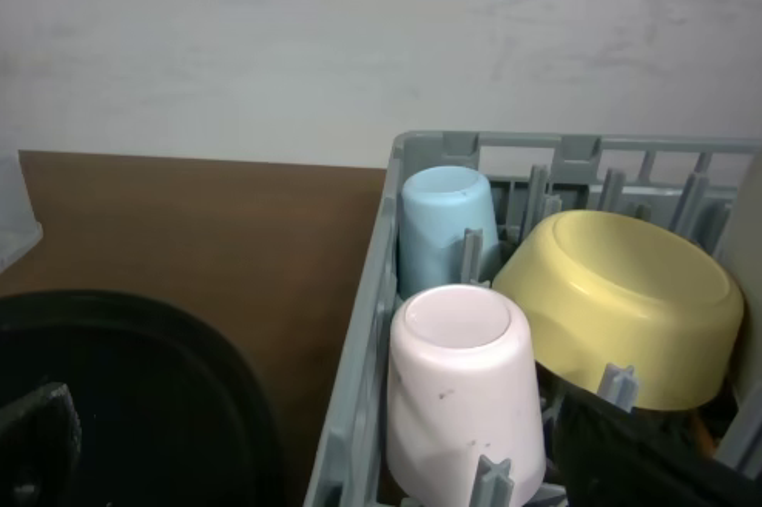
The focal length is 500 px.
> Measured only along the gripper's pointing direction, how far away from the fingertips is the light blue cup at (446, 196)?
22.5 cm.
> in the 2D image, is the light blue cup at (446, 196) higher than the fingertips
Yes.
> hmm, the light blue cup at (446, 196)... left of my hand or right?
Right.
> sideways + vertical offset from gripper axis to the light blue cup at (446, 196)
8.2 cm to the right / 4.2 cm down.
